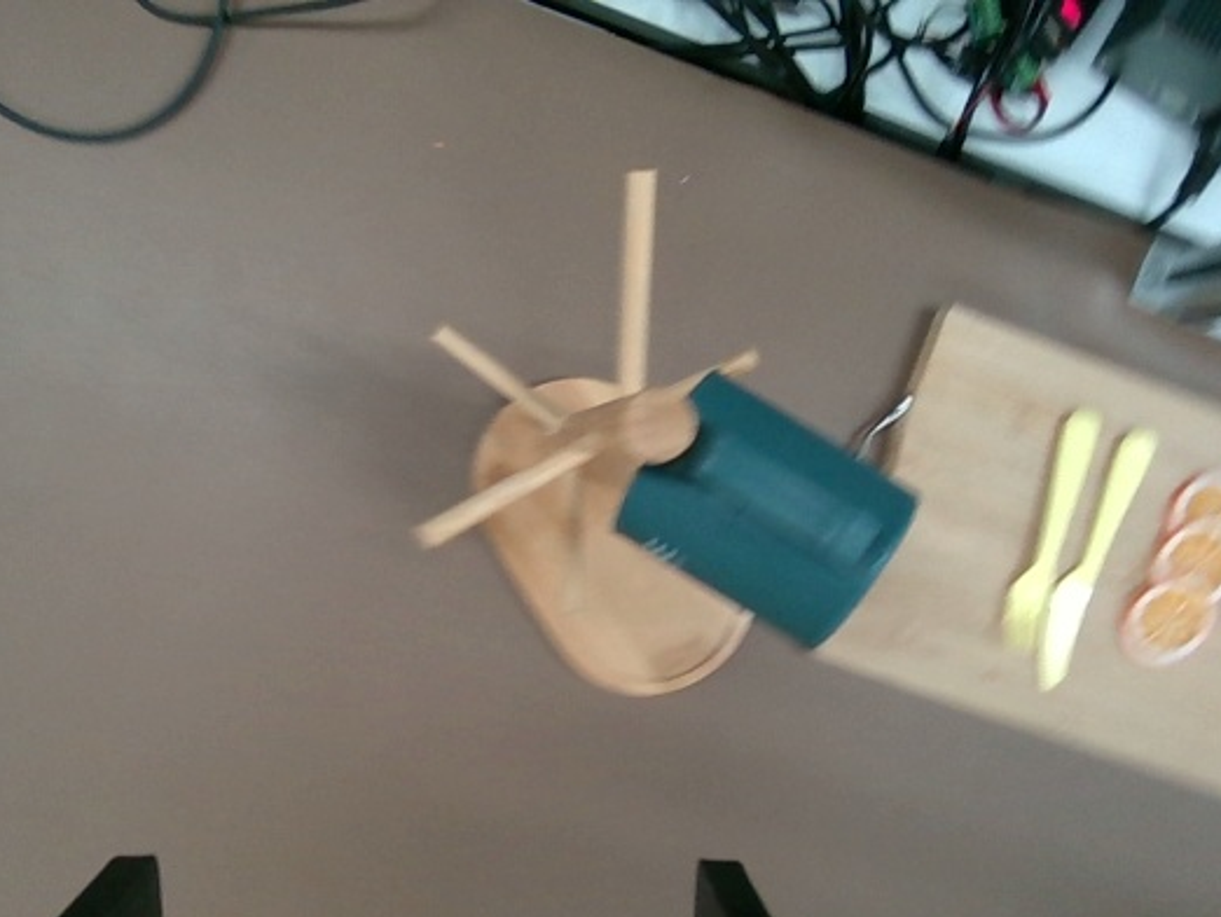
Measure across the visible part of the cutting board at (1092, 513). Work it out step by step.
Real size: about 24.2 cm
Endpoints: (1020, 726), (1140, 376)
Size in pixels = sqrt((1140 - 1020)^2 + (726 - 376)^2) = 370 px
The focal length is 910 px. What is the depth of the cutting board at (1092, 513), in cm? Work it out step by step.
Distance = focal length * real size / size in pixels = 910 * 24.2 / 370 = 59.5 cm
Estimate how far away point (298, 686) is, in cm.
59.2
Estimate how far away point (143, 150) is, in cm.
55.0
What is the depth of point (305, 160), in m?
0.556
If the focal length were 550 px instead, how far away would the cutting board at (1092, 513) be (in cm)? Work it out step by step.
Distance = focal length * real size / size in pixels = 550 * 24.2 / 370 = 36.0 cm
